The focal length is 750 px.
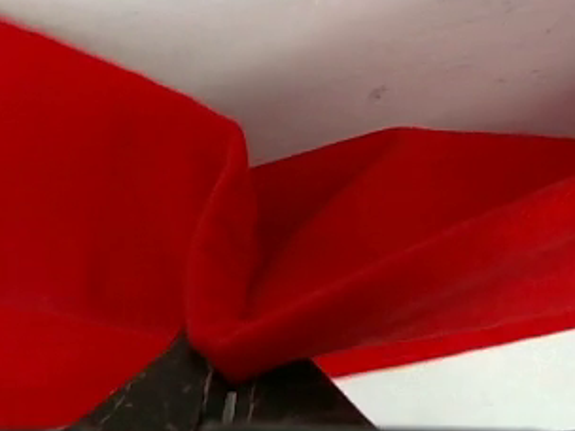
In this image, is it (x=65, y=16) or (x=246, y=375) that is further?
(x=65, y=16)

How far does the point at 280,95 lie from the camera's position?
0.184 metres

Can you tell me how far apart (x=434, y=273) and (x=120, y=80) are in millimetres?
91

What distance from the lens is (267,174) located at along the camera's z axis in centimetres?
19.4

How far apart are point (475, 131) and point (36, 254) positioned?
12.1 centimetres

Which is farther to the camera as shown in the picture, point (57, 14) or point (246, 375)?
point (57, 14)

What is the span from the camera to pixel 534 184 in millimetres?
179

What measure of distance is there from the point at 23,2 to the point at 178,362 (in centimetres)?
11.4

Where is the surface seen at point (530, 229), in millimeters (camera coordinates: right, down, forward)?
(49, 3, 149)

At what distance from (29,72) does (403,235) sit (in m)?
0.101

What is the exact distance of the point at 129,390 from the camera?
94 mm

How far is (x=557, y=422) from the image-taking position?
0.240 metres

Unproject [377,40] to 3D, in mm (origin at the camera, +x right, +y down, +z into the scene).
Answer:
(21, -41, 174)

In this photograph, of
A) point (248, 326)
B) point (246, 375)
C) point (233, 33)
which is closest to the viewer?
point (246, 375)

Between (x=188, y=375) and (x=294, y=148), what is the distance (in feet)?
0.337

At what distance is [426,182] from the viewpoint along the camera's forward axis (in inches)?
7.13

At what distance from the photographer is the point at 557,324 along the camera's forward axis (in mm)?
213

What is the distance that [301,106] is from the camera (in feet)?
0.608

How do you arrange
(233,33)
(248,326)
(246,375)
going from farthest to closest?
(233,33)
(248,326)
(246,375)

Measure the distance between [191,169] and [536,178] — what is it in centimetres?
8.5

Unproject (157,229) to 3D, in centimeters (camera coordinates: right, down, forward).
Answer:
(-3.4, 0.4, 19.7)

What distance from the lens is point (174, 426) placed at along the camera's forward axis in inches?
3.19

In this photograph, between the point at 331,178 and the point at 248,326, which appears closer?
the point at 248,326
